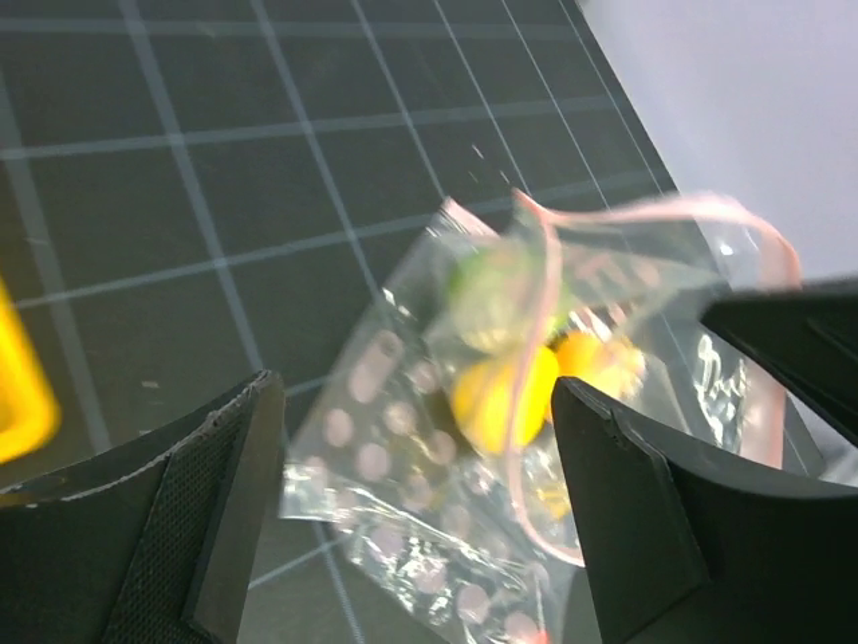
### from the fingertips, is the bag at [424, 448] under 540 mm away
Yep

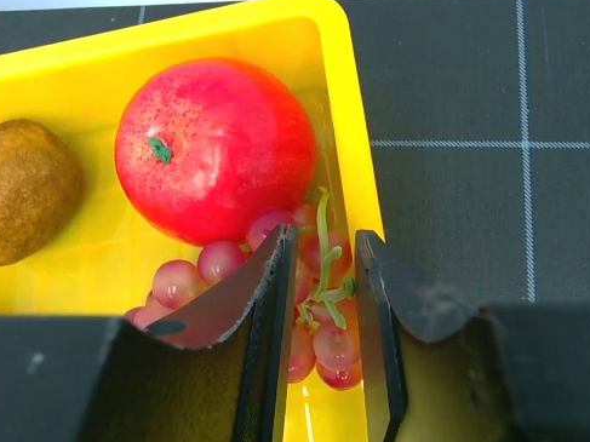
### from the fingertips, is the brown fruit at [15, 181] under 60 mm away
Nope

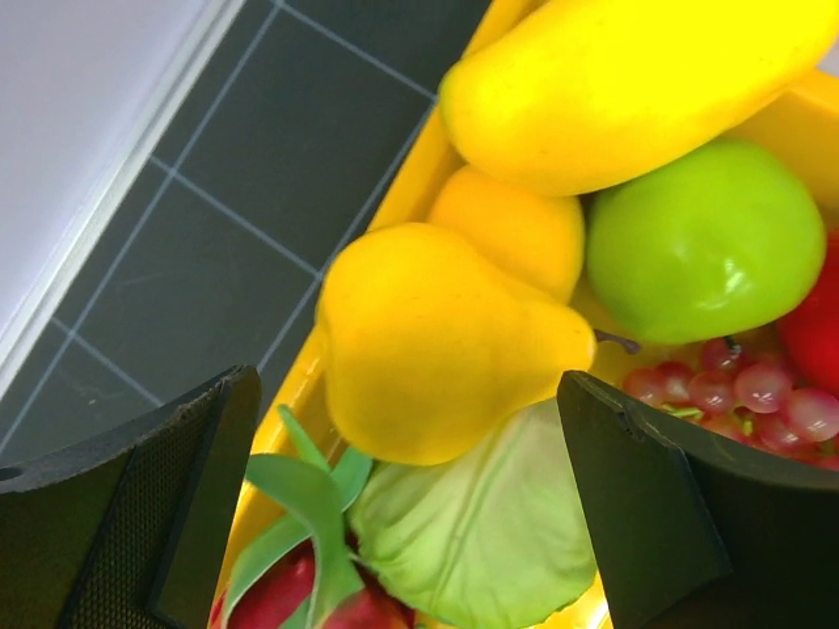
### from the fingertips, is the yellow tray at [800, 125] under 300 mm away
Yep

